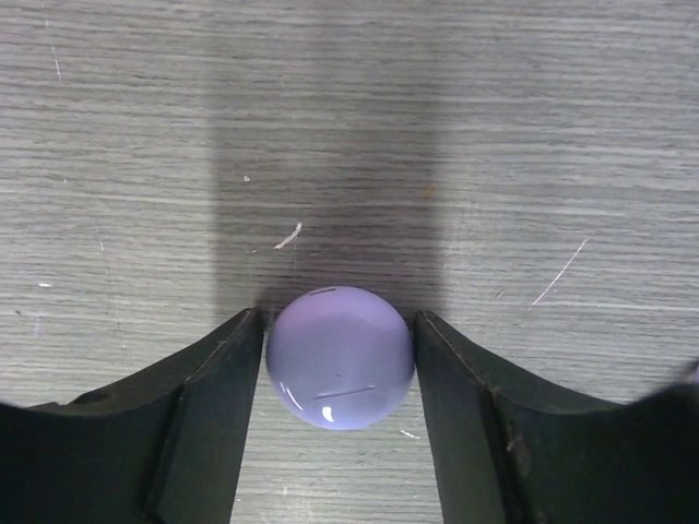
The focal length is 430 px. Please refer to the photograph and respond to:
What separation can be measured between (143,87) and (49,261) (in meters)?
0.068

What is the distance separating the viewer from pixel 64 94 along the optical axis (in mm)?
130

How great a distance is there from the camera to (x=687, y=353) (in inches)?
6.05

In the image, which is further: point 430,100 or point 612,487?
point 430,100

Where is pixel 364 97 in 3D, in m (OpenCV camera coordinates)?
(0.006, -0.051, 0.129)

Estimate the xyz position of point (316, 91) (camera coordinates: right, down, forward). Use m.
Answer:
(-0.008, -0.053, 0.129)

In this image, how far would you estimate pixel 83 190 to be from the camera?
0.138 metres

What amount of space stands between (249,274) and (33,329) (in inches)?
3.27

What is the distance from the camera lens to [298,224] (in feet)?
0.463

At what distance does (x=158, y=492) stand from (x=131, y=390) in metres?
0.019

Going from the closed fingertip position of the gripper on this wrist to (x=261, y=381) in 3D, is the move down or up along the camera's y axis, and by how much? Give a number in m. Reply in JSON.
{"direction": "down", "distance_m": 0.025}

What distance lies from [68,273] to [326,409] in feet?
0.329

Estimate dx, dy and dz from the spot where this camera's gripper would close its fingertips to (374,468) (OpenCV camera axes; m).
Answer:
(0.014, 0.063, 0.021)

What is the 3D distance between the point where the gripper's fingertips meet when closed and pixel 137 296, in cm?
7.1

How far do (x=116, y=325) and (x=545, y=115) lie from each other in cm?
16.0

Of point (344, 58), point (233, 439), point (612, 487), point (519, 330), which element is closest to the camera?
point (612, 487)

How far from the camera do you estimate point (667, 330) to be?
0.496 ft

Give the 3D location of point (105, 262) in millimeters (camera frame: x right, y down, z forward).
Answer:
(-82, -1, 146)

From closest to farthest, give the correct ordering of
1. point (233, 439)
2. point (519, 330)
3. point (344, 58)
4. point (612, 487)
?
point (612, 487)
point (233, 439)
point (344, 58)
point (519, 330)

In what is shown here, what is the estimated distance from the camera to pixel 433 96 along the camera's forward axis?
129 mm

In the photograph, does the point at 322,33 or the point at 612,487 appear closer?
the point at 612,487

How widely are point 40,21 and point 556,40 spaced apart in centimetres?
15.1

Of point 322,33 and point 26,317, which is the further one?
point 26,317

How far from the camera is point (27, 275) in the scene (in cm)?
14.7

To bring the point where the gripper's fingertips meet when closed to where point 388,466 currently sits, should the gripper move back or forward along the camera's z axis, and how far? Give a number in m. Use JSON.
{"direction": "forward", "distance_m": 0.021}

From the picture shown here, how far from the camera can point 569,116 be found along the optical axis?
0.130 meters

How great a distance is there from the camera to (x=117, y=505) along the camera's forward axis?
58mm
